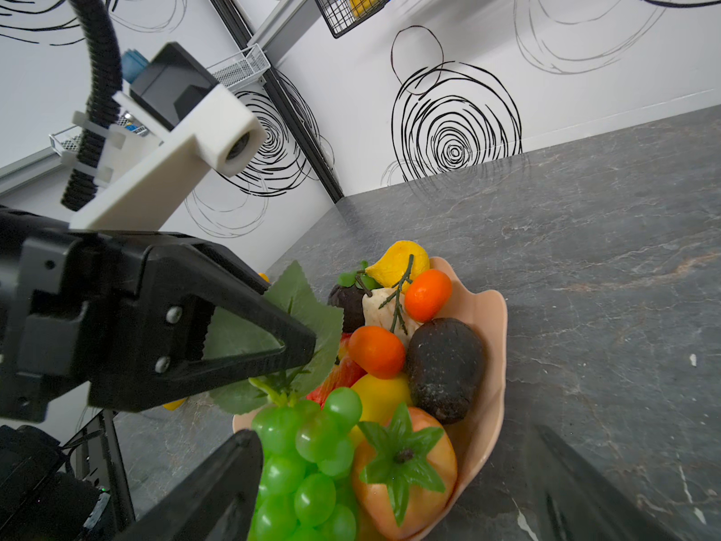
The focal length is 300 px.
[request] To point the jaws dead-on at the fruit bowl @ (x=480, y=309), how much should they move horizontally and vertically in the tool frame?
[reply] Go 7.6 centimetres to the right and 5.3 centimetres down.
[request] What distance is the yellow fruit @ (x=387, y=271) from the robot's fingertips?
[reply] It's 19.9 centimetres.
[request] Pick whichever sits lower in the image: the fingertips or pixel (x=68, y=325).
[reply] The fingertips are lower in the image.
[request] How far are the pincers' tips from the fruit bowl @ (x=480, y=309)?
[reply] About 17.4 centimetres from the fruit bowl @ (x=480, y=309).
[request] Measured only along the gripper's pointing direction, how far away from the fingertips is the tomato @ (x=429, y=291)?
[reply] 13.5 centimetres.
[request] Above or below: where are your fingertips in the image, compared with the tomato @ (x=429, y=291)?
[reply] The fingertips appear below the tomato @ (x=429, y=291) in the image.
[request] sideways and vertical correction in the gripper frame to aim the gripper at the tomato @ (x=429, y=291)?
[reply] The in-plane displacement from the gripper axis to the tomato @ (x=429, y=291) amounts to 3.1 centimetres to the right and 3.0 centimetres down.
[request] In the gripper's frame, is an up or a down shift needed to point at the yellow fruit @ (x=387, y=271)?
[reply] It's down.
